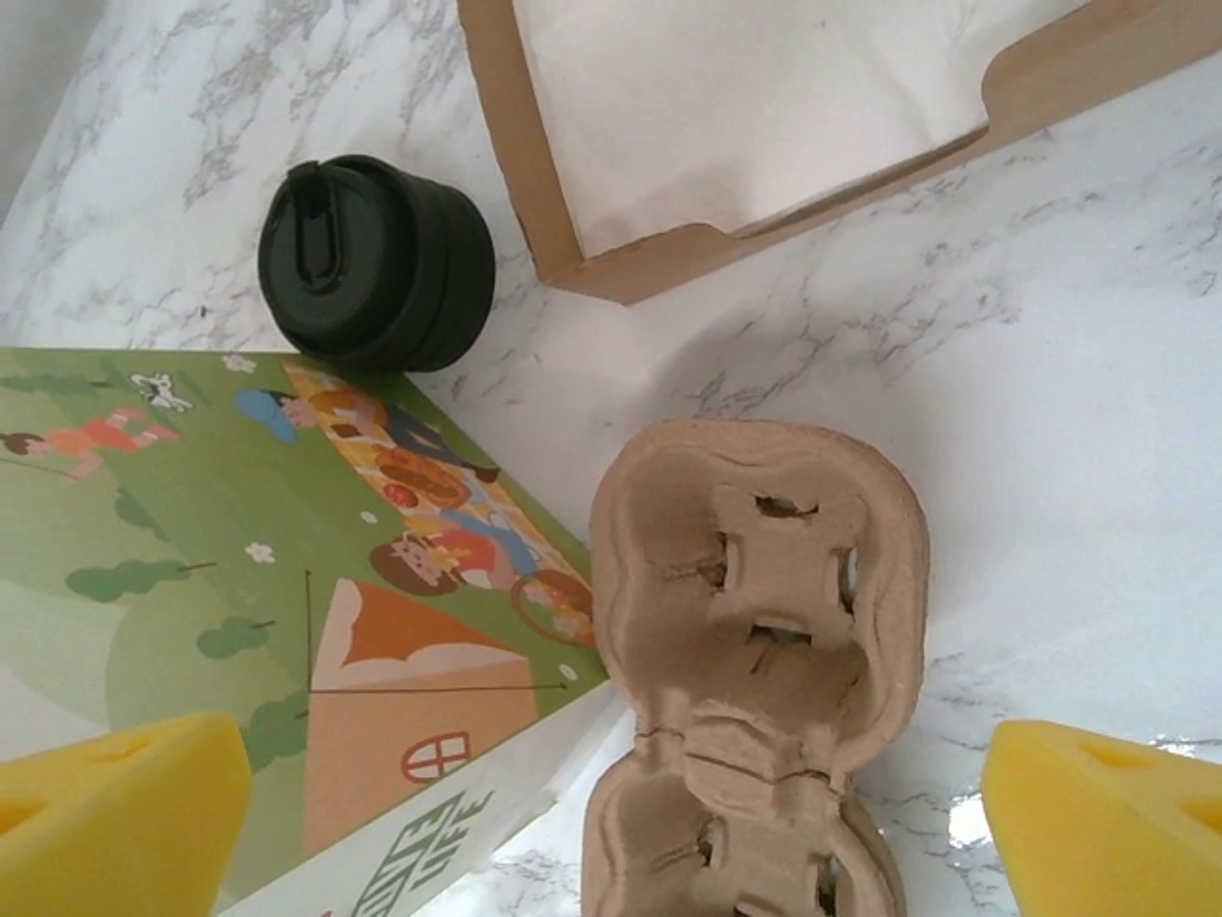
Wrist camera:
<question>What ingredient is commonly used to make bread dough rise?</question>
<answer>Yeast.</answer>
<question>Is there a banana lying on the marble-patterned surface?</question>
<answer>No, there is no banana on the surface.</answer>
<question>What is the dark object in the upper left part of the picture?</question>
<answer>It is a short black cylinder that looks like a lidded cup or a bottle cap.</answer>
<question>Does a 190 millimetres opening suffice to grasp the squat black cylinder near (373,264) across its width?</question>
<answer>yes</answer>
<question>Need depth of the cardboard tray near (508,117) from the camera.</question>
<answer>275 millimetres</answer>
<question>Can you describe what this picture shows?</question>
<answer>A marble-patterned surface holds a black lidded cylinder, a brown molded pulp cup carrier, a colorful illustrated box or bag and part of an open cardboard box, with yellow gripper fingers at the lower corners.</answer>
